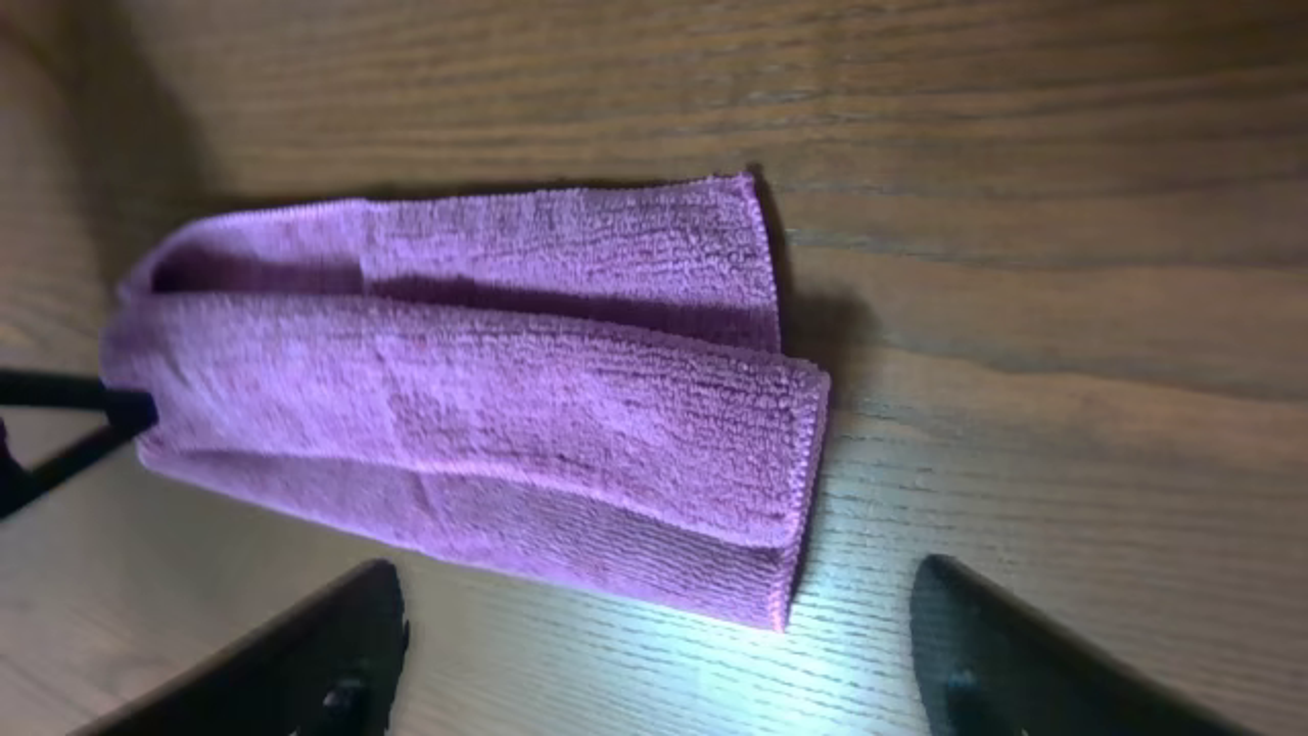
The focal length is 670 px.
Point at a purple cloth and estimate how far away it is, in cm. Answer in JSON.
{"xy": [479, 377], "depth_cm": 20.8}
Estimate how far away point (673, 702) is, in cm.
23.5
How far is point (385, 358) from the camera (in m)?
0.219
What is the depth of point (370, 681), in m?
0.084
